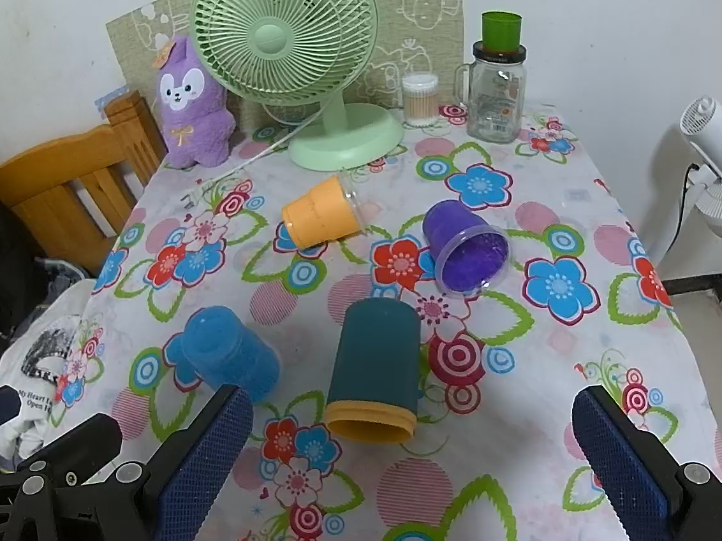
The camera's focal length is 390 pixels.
The real width of the orange cup seen at [324, 214] is roughly 5.8 cm.
Between the purple cup seen at [465, 231] and the purple plush toy, the one closer to the camera is the purple cup.
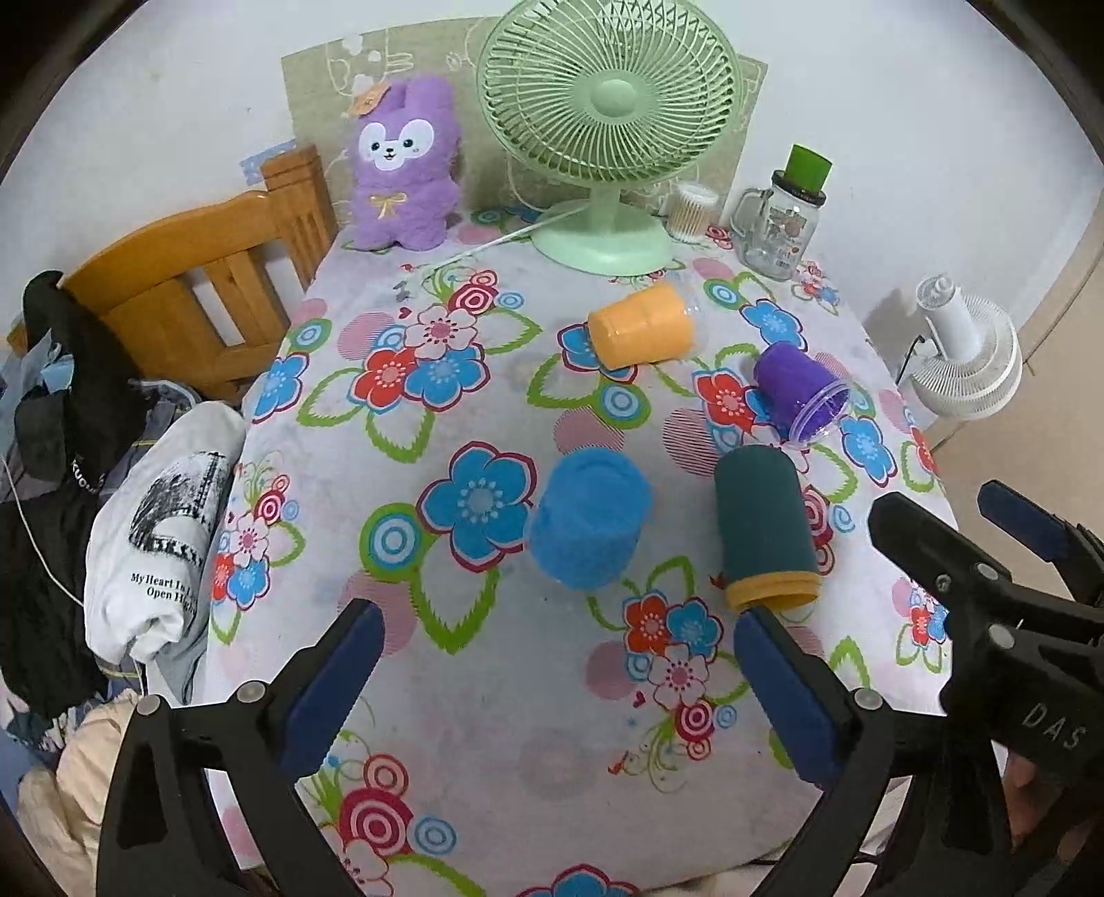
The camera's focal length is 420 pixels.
The real width of the blue cup seen at [588, 521] is roughly 5.3 cm.
Between the green lid and the blue cup seen at [588, 521], the one closer to the camera is the blue cup.
